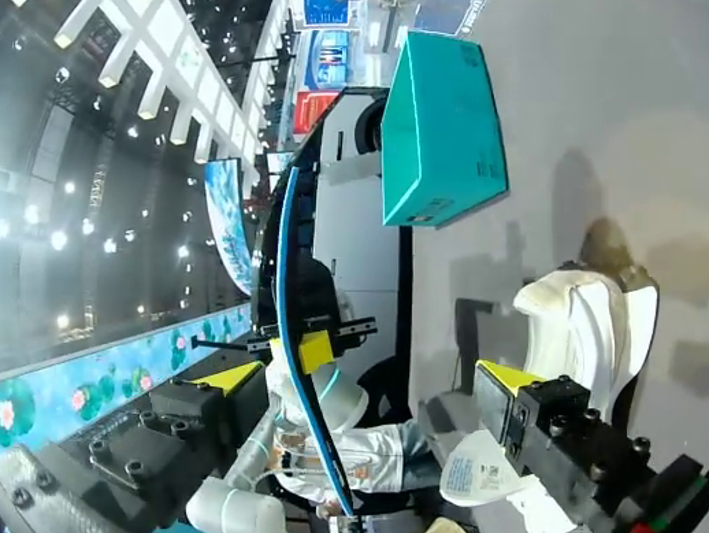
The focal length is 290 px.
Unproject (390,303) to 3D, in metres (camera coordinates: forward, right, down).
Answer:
(2.696, 0.338, 0.346)

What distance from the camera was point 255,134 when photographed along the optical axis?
252.85 inches

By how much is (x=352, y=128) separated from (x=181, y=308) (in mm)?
5397

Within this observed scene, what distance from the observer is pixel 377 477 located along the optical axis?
117.0 centimetres

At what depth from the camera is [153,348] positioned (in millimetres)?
4852

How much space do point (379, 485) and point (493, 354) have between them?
47.19 inches

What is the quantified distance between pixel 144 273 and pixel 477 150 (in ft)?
20.103

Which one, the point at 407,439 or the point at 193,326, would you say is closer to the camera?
the point at 407,439

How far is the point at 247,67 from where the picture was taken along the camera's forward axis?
5955 mm

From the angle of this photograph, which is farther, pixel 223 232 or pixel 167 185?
pixel 223 232

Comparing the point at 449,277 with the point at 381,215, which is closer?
the point at 449,277

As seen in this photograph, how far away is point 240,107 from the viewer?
6.240m

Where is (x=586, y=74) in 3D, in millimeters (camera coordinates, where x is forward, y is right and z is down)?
(175, 235, -198)

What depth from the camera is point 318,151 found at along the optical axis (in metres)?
2.754

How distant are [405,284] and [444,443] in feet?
7.113

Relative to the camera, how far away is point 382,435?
51.36 inches

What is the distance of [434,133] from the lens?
370mm
